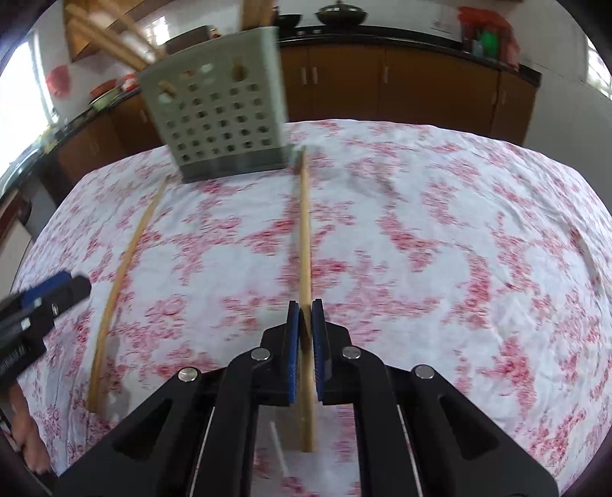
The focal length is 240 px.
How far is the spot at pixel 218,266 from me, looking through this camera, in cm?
15.6
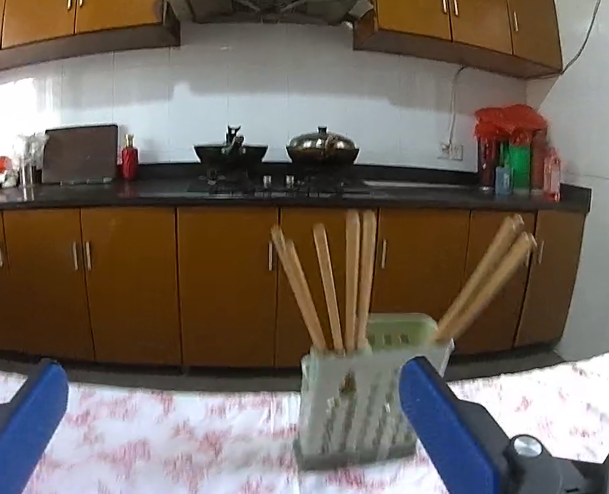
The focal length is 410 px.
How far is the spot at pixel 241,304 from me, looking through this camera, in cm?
150.1
